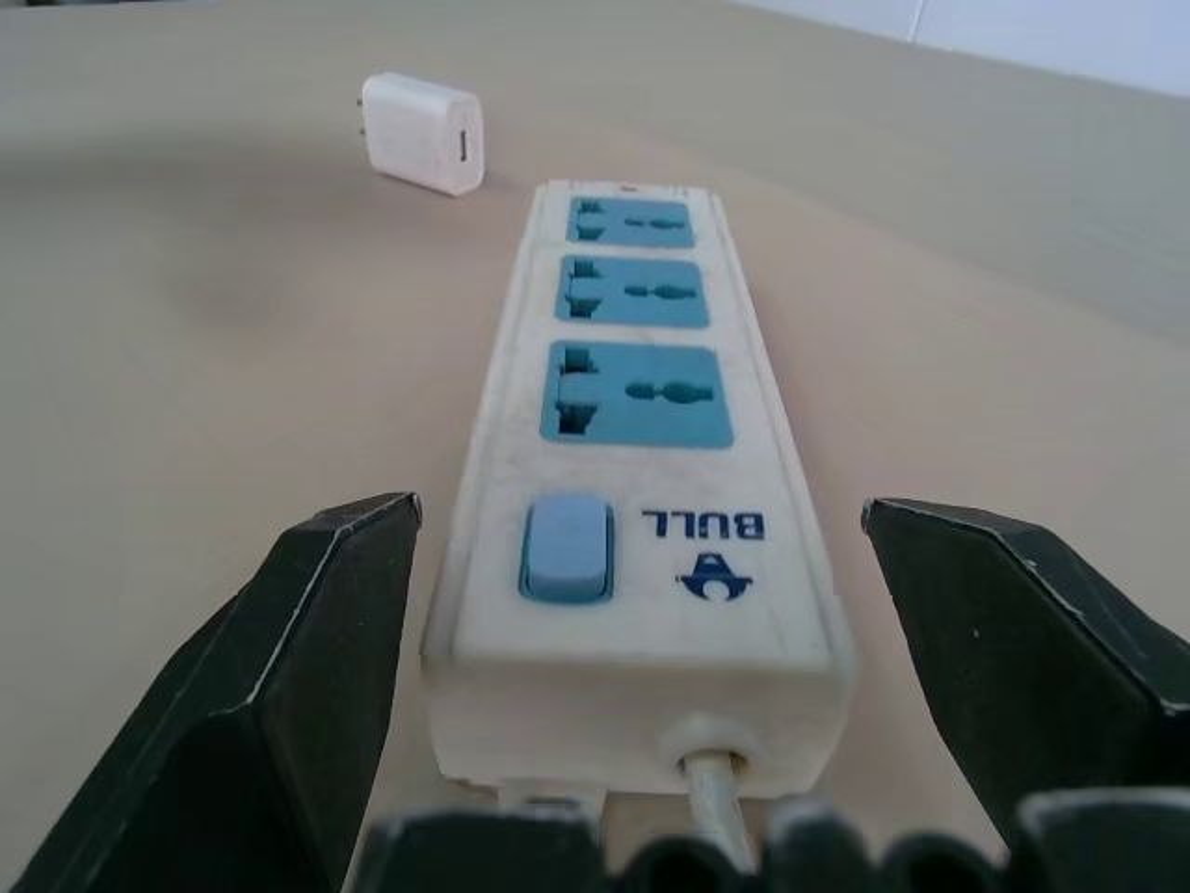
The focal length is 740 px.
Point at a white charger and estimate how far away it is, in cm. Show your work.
Pixel: (423, 129)
Endpoints: (364, 119), (482, 148)
Size in pixels = √((482 - 364)² + (148 - 119)²) = 122 px
Actual size ≈ 4.6 cm
Distance = focal length × actual size / size in pixels = 740 × 4.6 / 122 = 27.9 cm
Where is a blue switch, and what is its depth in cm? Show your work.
Pixel: (568, 547)
Endpoints: (523, 548), (612, 548)
Size in pixels = 612 - 523 = 89 px
Actual size ≈ 1.2 cm
Distance = focal length × actual size / size in pixels = 740 × 1.2 / 89 = 10.0 cm
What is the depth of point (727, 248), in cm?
18.6
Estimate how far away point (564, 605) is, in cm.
9.5
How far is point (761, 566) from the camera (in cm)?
10.1
